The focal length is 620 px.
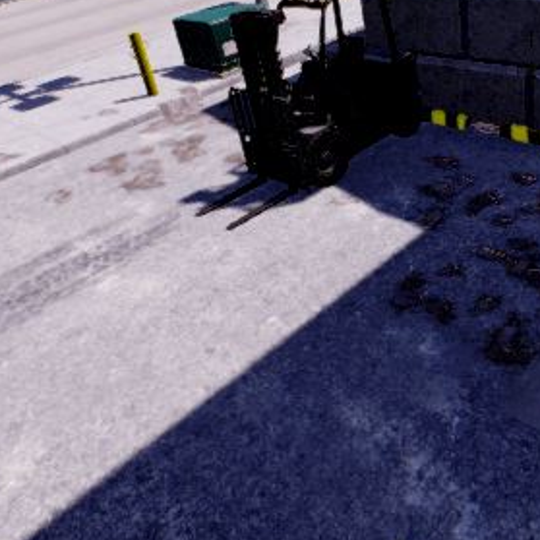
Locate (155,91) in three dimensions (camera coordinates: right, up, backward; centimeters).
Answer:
(-207, 343, -1210)

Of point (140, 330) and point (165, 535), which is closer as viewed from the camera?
point (165, 535)

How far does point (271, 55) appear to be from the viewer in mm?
7061

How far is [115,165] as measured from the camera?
9975 millimetres

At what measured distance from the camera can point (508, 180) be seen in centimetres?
708

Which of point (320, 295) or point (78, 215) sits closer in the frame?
point (320, 295)

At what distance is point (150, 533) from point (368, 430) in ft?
5.24

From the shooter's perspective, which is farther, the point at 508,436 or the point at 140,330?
the point at 140,330

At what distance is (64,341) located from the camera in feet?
21.2

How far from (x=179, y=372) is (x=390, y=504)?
2299 mm

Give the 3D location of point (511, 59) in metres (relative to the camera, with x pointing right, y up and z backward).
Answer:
(3.25, 2.84, -7.67)

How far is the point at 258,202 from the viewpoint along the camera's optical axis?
7.99 m

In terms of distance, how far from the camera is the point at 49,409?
5708 mm

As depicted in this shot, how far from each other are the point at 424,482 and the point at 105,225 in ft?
18.2

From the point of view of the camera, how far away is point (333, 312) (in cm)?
584

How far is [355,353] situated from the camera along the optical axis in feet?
17.5

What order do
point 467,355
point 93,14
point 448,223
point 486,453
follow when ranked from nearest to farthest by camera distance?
point 486,453, point 467,355, point 448,223, point 93,14

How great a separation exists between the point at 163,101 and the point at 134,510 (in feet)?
28.3

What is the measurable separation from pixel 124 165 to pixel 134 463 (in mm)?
5906

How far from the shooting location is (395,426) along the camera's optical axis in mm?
4594

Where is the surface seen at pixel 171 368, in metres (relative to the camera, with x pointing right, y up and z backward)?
(-0.80, -0.83, -5.75)

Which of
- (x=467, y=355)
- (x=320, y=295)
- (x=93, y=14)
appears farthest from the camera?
(x=93, y=14)

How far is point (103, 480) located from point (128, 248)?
3340 millimetres
